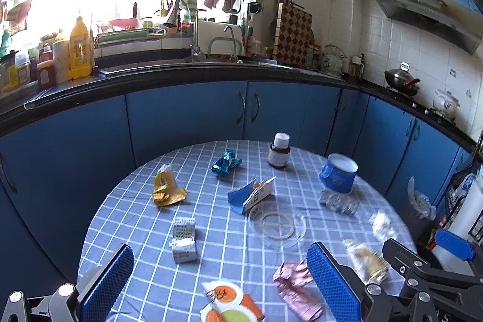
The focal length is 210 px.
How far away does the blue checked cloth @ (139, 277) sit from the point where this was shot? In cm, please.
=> 23.1 cm
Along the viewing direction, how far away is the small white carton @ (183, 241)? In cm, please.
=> 26.5 cm
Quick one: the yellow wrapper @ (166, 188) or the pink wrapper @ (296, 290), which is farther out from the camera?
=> the yellow wrapper
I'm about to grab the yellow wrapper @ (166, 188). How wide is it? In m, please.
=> 0.050 m
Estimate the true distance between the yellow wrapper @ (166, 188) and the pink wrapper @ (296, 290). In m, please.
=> 0.253 m
